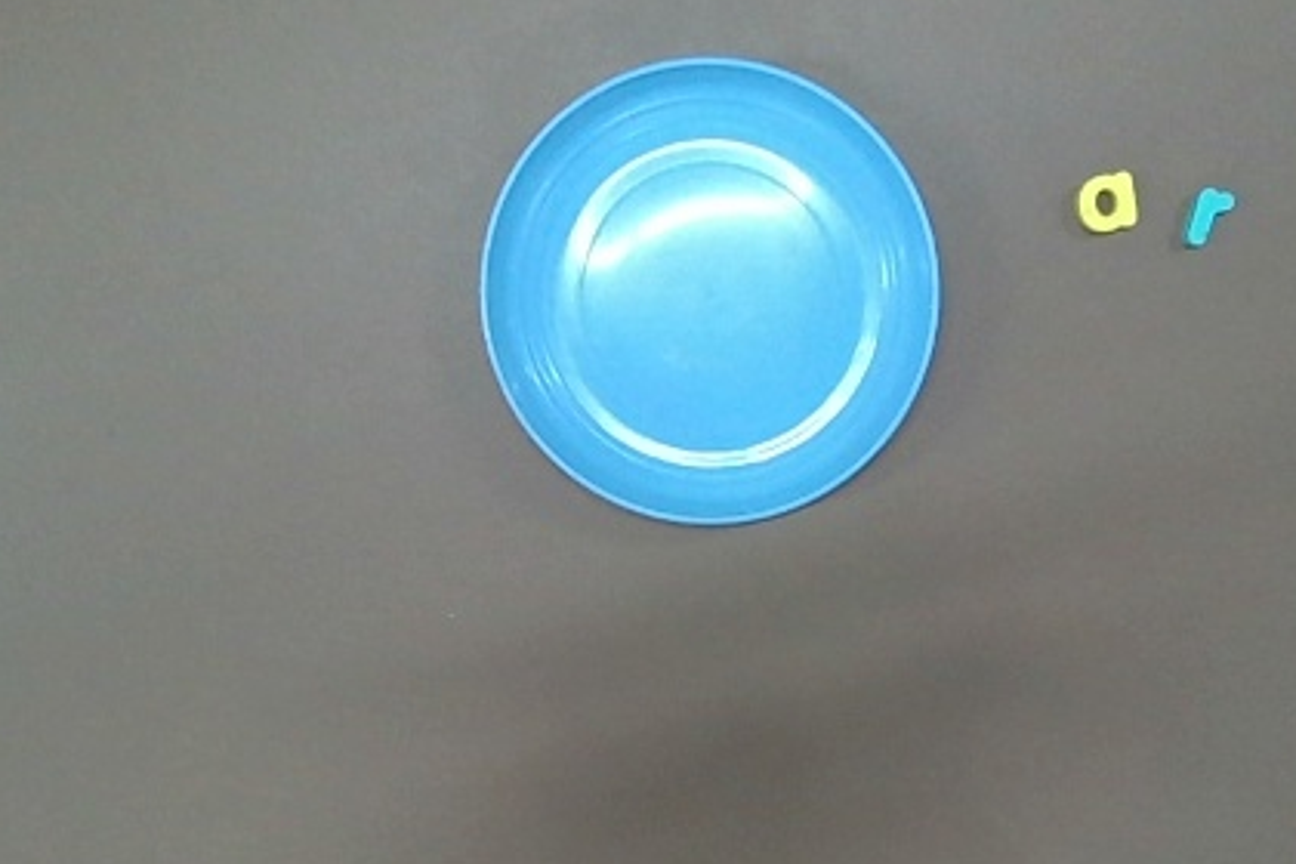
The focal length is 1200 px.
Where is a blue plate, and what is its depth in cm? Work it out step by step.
Position in the image: (708, 251)
Endpoints: (709, 60), (709, 523)
Span in pixels = 523 - 60 = 463 px
Real span ≈ 19.7 cm
Distance = focal length * real span / span in pixels = 1200 * 19.7 / 463 = 51.1 cm
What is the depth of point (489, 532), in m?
0.555
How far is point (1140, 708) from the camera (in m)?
0.578
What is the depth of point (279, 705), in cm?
56.7
